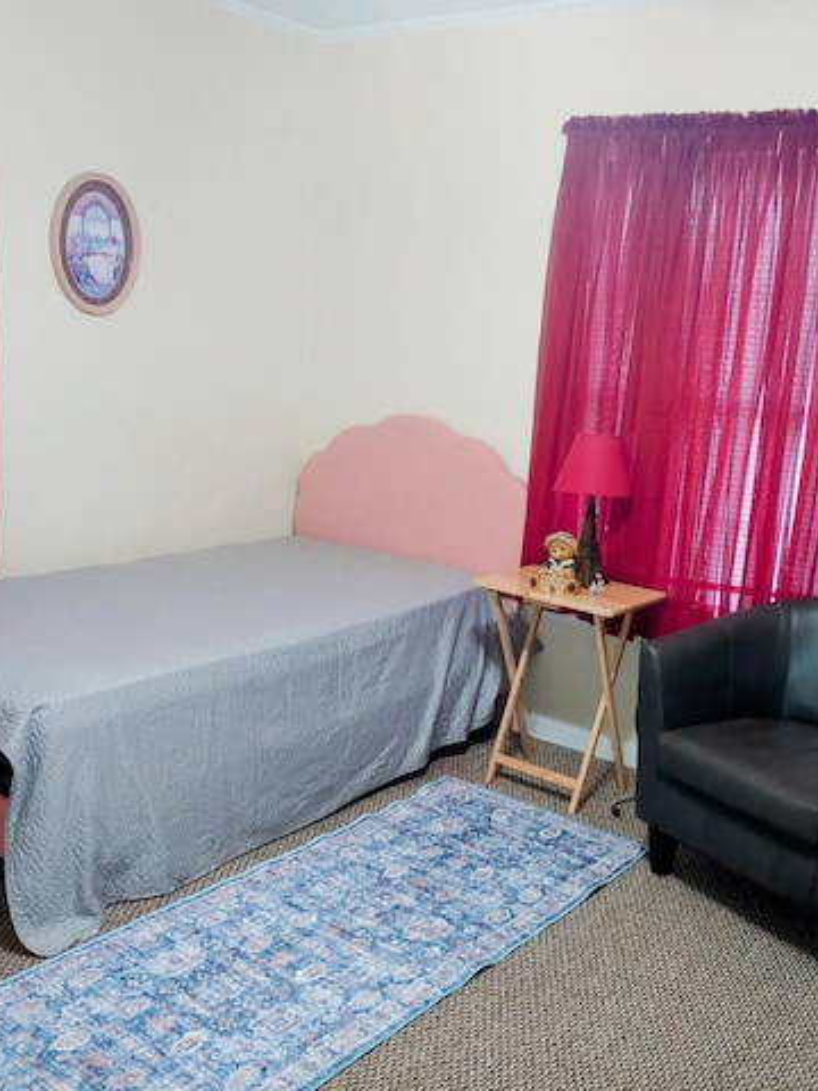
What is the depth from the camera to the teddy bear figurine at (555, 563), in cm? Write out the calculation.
Opposite edges: (556, 532), (556, 595)
Actual span parallel to the image plane ≈ 20.8 cm
Apparent span = 595 - 532 = 63 px
Focal length ≈ 1030 px
Depth = focal length · actual span / apparent span = 1030 · 20.8 / 63 = 340.1 cm
